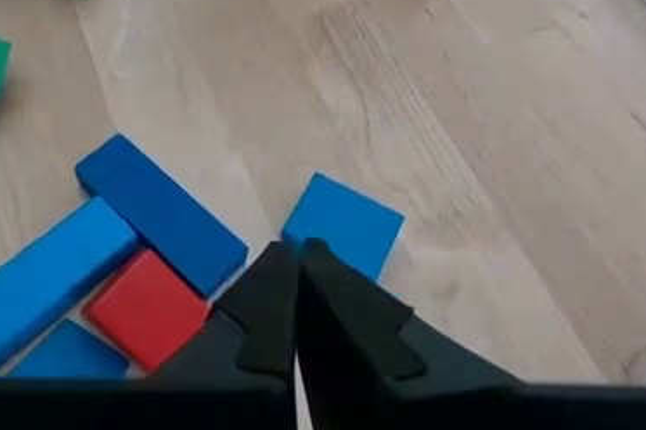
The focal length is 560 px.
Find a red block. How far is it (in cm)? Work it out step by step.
Position in the image: (148, 311)
Opposite edges: (117, 343), (180, 279)
Apparent span = √((180 − 117)² + (343 − 279)²) = 90 px
Real span ≈ 2.9 cm
Depth = focal length × real span / apparent span = 560 × 2.9 / 90 = 18.0 cm
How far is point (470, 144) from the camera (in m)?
0.255
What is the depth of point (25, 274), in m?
0.195
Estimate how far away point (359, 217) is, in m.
0.210
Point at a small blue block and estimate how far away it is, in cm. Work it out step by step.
Position in the image: (340, 215)
Opposite edges: (299, 205), (390, 251)
Apparent span = √((390 − 299)² + (251 − 205)²) = 102 px
Real span ≈ 3.7 cm
Depth = focal length × real span / apparent span = 560 × 3.7 / 102 = 20.3 cm
